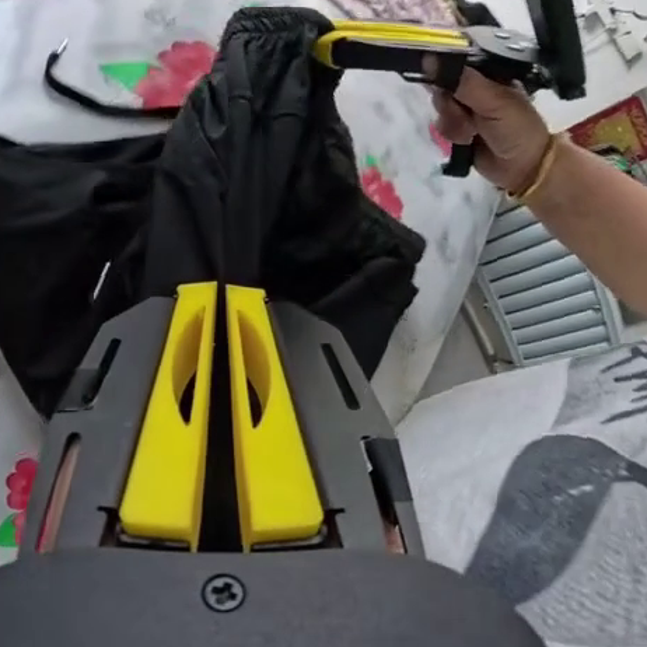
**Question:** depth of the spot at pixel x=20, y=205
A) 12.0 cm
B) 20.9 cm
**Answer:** B

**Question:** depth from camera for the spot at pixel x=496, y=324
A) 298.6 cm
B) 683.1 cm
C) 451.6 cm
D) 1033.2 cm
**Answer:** A

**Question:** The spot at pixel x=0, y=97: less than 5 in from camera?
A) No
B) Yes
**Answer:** A

